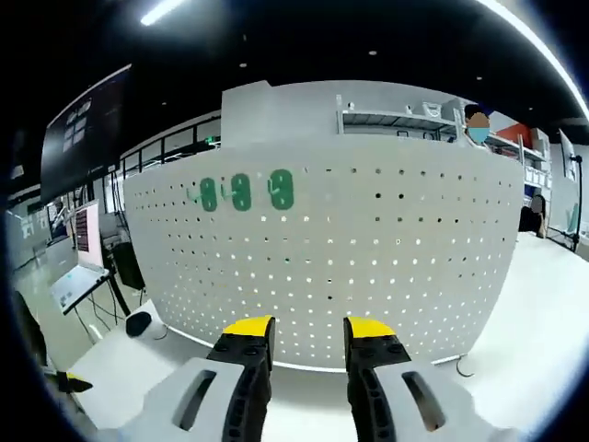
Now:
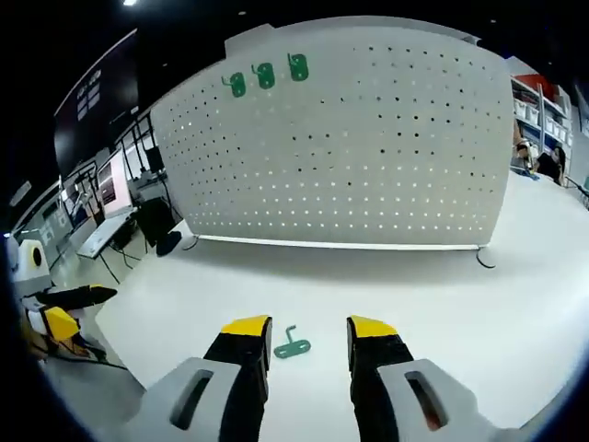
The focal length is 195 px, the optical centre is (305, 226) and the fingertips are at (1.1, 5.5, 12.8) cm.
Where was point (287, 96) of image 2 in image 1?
[265, 225]
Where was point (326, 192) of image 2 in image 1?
[302, 305]
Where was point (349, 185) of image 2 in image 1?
[329, 299]
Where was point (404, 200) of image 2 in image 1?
[393, 312]
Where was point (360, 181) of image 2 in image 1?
[343, 296]
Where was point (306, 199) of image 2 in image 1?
[280, 310]
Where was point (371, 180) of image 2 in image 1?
[356, 295]
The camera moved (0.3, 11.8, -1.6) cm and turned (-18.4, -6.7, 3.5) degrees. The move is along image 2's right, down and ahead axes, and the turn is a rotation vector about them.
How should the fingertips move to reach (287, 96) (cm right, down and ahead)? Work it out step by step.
Same point in image 1: (265, 225)
Lens distortion: too large to triangulate
Depth by eye ≈ 23.5 cm
Right of the camera ≈ -2.7 cm
Down from the camera ≈ -18.7 cm
Offset = (right, down, depth) − fingertips = (-2.7, -18.7, 23.5) − (1.1, 5.5, 12.8) = (-3.8, -24.2, 10.7) cm
Is that point where the fingertips would close? no
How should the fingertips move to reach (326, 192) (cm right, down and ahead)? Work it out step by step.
Same point in image 1: (302, 305)
Lens distortion: too large to triangulate
Depth by eye ≈ 30.9 cm
Right of the camera = (x − centre x) × depth / focal length = (326 − 305) × 30.9 / 195 = 3.3 cm
Down from the camera = (y − centre y) × depth / focal length = (192 − 226) × 30.9 / 195 = -5.4 cm
Offset = (right, down, depth) − fingertips = (3.3, -5.4, 30.9) − (1.1, 5.5, 12.8) = (2.2, -10.9, 18.1) cm
Is that point where the fingertips would close? no
